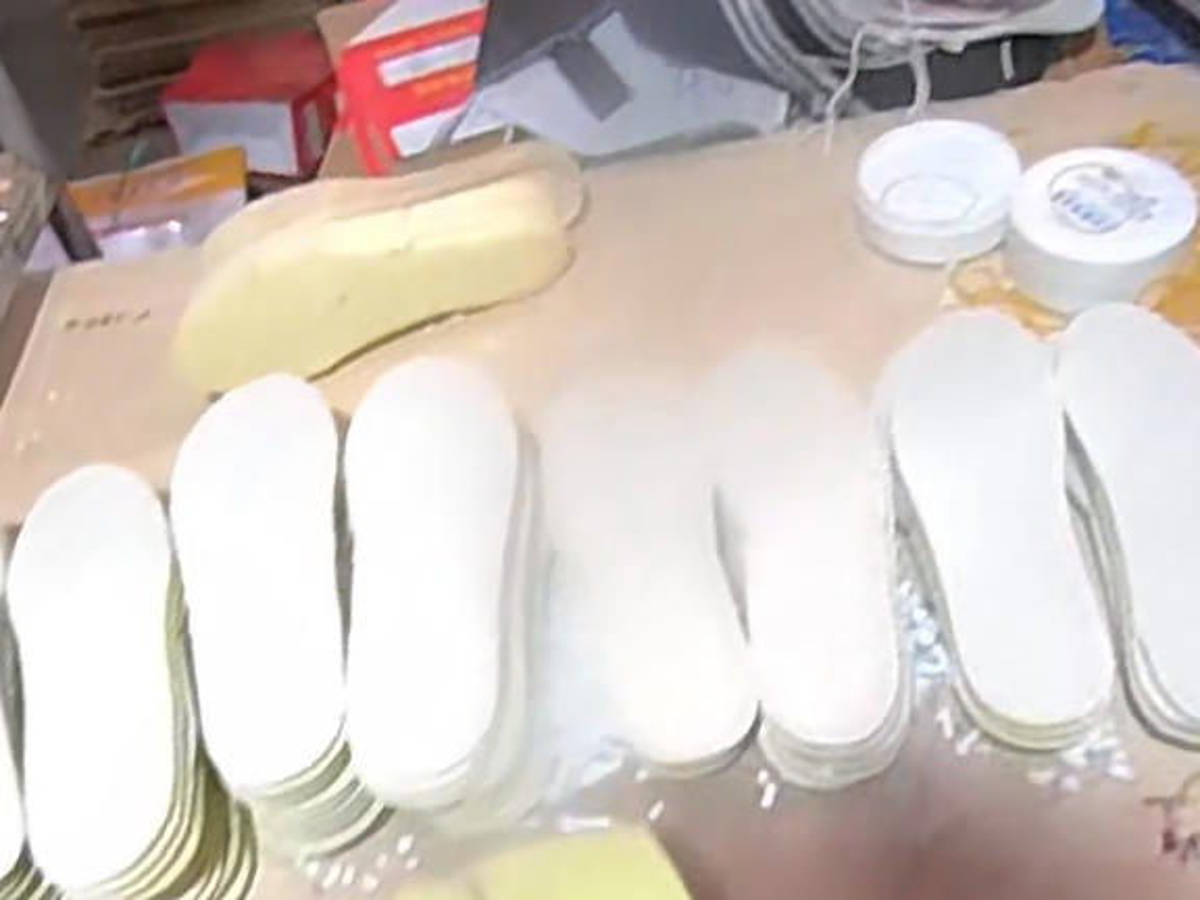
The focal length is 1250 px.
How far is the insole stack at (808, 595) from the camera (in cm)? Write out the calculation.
Endpoints: (782, 346), (836, 788)
Physical span ≈ 22.3 cm
Span in pixels = √((836 − 782)² + (788 − 346)²) = 445 px
Distance from the camera = focal length × physical span ÷ span in pixels = 1250 × 22.3 ÷ 445 = 62.6 cm
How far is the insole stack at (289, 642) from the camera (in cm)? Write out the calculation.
Endpoints: (251, 381), (306, 855)
Physical span ≈ 24.6 cm
Span in pixels = √((306 − 251)² + (855 − 381)²) = 477 px
Distance from the camera = focal length × physical span ÷ span in pixels = 1250 × 24.6 ÷ 477 = 64.5 cm
